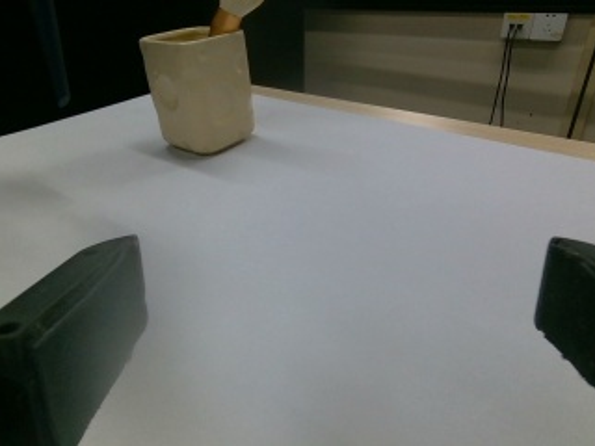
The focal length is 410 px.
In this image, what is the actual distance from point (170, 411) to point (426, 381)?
0.370ft

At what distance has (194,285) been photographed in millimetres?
244

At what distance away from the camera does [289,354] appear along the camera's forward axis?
196 mm

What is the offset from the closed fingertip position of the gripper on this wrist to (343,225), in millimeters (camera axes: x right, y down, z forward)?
(22, -4, 174)

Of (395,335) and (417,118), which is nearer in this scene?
(395,335)

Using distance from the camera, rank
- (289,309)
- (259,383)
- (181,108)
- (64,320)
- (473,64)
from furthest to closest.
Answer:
(473,64)
(181,108)
(289,309)
(259,383)
(64,320)

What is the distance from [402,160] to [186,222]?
7.86 inches

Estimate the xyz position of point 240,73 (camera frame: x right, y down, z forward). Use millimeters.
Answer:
(-55, -147, 396)

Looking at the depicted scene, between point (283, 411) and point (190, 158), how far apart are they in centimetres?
29.3

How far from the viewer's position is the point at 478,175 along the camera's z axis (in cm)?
33.7

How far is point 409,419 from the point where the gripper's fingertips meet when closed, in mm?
97

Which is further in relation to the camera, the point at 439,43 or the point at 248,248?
the point at 439,43

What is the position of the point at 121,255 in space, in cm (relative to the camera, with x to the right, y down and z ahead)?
(-3.4, 0.6, 8.0)

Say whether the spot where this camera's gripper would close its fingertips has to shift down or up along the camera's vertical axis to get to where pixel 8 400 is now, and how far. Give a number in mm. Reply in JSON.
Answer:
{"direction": "down", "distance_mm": 18}

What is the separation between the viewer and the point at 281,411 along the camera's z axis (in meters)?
0.171

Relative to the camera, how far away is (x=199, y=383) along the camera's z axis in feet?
0.608

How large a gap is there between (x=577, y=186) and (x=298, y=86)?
136.0 cm

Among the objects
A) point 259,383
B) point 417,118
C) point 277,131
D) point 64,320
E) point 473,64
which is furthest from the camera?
point 473,64

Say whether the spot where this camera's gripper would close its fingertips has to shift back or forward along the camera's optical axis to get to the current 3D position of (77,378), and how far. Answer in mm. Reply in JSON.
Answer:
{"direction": "back", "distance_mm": 48}

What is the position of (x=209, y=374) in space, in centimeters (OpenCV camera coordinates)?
(-4.1, 7.1, 19.0)

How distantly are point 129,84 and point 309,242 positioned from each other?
3.035 ft

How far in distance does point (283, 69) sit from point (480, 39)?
26.45 inches

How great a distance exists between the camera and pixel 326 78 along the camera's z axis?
68.29 inches

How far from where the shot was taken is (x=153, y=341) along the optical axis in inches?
8.22

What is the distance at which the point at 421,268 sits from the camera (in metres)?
0.242

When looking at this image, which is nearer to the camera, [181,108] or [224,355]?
[224,355]

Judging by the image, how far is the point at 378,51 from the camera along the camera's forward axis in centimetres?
154.1
